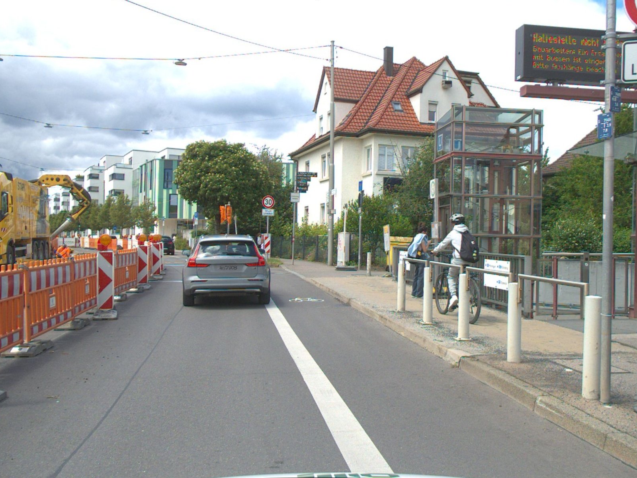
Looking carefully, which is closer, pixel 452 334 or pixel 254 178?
pixel 452 334

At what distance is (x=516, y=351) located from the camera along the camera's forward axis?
6.92 metres

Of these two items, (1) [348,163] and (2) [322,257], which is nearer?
(2) [322,257]

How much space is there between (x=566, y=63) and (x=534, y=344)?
10.6 feet

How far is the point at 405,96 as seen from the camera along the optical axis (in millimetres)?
40848

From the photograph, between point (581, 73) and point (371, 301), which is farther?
point (371, 301)

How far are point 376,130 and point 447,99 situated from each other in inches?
222

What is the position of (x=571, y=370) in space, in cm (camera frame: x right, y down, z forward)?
(257, 127, 655)

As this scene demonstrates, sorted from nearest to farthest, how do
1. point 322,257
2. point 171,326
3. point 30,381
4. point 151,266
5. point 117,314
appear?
1. point 30,381
2. point 171,326
3. point 117,314
4. point 151,266
5. point 322,257

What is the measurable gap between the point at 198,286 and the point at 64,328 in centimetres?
298

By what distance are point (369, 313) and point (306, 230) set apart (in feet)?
88.1

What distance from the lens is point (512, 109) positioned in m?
20.1

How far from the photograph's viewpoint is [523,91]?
6970 millimetres

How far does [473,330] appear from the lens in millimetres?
9067

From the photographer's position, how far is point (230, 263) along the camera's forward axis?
41.6 feet

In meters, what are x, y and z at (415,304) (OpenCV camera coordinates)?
(1.83, 1.19, 12.20)

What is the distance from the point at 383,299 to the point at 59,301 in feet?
20.5

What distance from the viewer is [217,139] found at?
4209 centimetres

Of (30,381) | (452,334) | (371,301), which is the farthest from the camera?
(371,301)

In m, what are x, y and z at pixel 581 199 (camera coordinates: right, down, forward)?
(14.35, -2.04, 35.10)

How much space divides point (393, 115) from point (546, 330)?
31059 millimetres

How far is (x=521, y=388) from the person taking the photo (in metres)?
5.89

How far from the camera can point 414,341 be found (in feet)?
29.3
